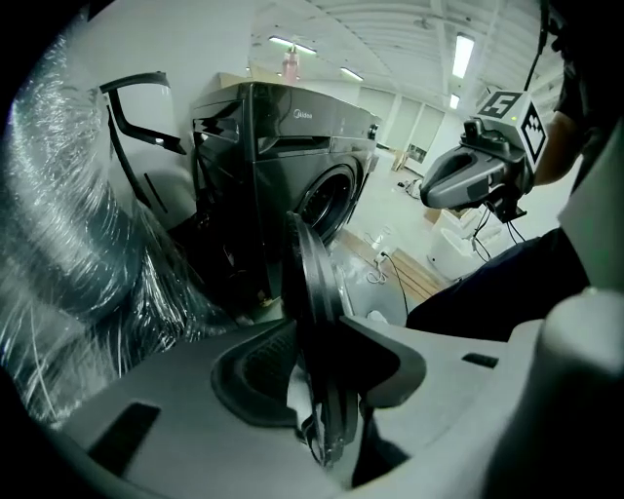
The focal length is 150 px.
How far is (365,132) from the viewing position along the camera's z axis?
397 mm

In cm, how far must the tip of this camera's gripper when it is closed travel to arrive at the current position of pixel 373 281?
96.8

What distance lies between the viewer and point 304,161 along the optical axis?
1.008ft

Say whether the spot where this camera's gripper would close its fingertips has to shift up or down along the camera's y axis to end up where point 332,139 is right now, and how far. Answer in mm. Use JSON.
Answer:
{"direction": "up", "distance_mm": 327}

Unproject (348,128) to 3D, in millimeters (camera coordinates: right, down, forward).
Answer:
(96, -327, 332)

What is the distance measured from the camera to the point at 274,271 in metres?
0.520

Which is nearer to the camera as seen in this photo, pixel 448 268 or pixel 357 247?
pixel 357 247

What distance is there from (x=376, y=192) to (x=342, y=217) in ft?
7.571

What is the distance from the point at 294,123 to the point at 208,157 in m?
0.346

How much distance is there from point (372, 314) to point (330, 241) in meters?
0.485

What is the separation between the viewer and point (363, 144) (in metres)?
0.439

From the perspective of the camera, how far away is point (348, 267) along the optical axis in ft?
3.322

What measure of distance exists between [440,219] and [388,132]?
4751mm

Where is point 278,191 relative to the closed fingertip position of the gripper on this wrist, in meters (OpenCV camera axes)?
(-0.087, -0.179, 0.205)

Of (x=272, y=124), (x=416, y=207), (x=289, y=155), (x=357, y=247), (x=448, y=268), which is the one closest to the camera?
(x=272, y=124)

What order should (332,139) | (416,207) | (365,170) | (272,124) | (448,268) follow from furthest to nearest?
1. (416,207)
2. (448,268)
3. (365,170)
4. (332,139)
5. (272,124)

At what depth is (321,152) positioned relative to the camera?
0.325 metres

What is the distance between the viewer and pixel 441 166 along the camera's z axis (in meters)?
0.137

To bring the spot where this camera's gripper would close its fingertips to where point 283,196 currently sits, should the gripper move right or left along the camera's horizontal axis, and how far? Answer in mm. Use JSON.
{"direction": "left", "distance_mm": 79}

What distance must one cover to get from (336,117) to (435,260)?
2.044 metres

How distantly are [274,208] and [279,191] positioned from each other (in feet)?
0.138

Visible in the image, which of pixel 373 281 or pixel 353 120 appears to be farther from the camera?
pixel 373 281

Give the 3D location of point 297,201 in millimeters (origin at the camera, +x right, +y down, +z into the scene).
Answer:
(-42, -125, 386)

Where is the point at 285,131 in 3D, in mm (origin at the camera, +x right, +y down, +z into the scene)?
(-53, -217, 230)

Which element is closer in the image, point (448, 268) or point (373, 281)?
point (373, 281)

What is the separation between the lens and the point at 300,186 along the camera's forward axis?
0.354m

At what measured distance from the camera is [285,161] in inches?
10.79
